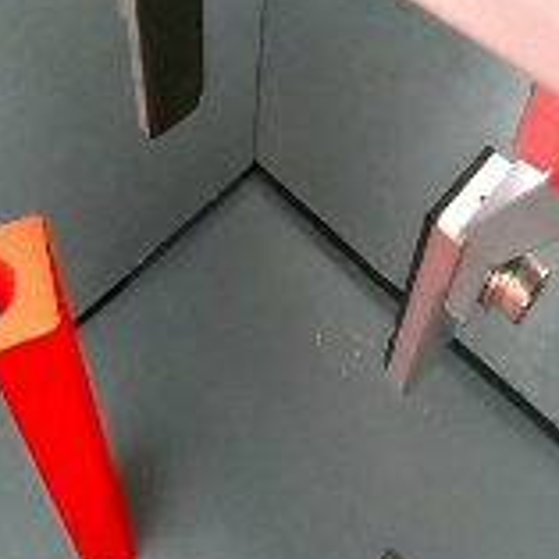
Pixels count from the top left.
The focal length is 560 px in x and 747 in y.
depth check: the spot at pixel [258, 557] vs the spot at pixel [329, 194], which is farther
Answer:
The spot at pixel [329, 194].
camera to the spot at pixel [336, 489] distance pls
A rough figure will do. Don't use digits.
Answer:
Thirty centimetres.
Need to know if the spot at pixel [279, 151] is further from the camera than the spot at pixel [542, 510].
Answer:
Yes.
For the log: distance between the spot at pixel [404, 12] and the spot at pixel [329, 194]? A rough figure will do. Don't use digits.
Answer:
Ten centimetres.
Is the spot at pixel [404, 12] less than 60 centimetres out from the lens?
Answer:
Yes.
